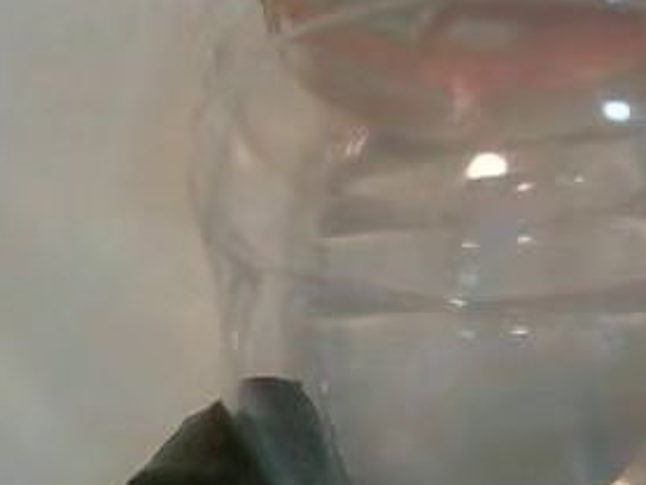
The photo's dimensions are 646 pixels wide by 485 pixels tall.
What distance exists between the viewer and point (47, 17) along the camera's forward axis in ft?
0.50

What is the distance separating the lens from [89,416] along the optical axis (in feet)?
0.40

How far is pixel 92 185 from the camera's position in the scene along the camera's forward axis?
137mm

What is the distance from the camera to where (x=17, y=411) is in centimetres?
12.8

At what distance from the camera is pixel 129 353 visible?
0.12 m

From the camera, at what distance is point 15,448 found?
0.13m

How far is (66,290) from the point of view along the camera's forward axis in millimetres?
132

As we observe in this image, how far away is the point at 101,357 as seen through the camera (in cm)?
12.6
